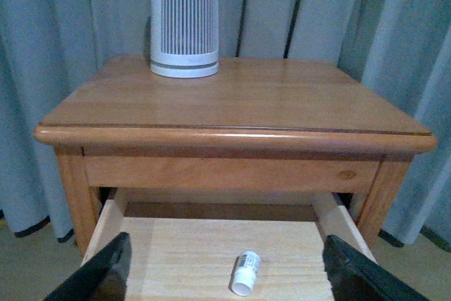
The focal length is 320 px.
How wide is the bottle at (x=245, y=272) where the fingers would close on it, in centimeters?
Approximately 2.8 centimeters.
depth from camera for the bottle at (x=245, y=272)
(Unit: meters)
Approximately 0.418 meters.
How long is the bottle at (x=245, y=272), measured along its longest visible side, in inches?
Approximately 2.4 inches.
